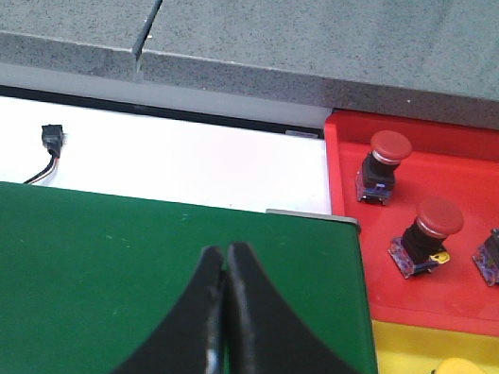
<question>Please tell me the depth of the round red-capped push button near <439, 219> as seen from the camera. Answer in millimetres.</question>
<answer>382 mm</answer>
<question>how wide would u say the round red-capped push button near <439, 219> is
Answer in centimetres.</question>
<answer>3.6 cm</answer>
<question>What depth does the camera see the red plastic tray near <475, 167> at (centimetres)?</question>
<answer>53.8 cm</answer>
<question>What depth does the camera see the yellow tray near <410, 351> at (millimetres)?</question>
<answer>377 mm</answer>
